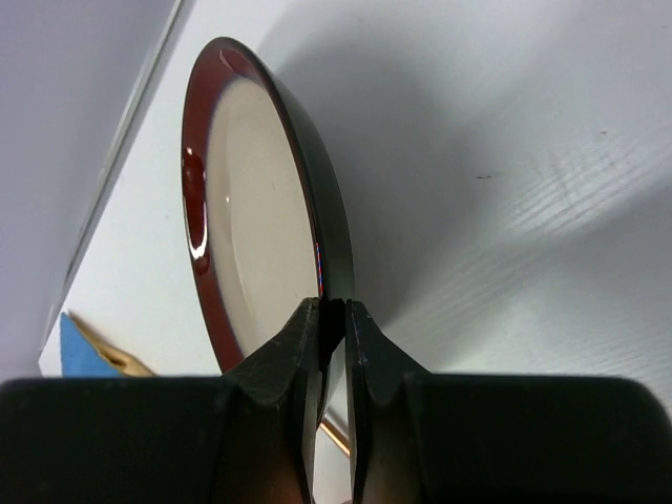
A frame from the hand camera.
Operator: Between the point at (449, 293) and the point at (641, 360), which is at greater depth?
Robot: The point at (449, 293)
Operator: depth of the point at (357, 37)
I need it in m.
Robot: 0.223 meters
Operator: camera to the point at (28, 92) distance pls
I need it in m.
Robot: 0.360 meters
